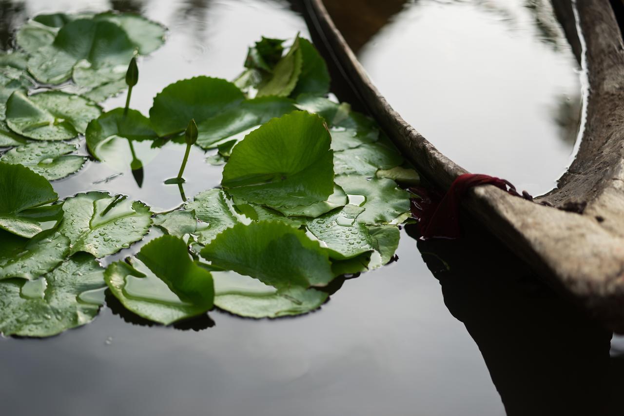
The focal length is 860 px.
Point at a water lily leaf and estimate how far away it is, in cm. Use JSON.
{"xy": [270, 255], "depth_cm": 141.2}
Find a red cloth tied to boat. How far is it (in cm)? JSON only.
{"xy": [448, 205], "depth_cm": 145.9}
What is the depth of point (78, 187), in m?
1.62
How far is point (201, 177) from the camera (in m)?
1.67
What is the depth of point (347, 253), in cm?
144.7
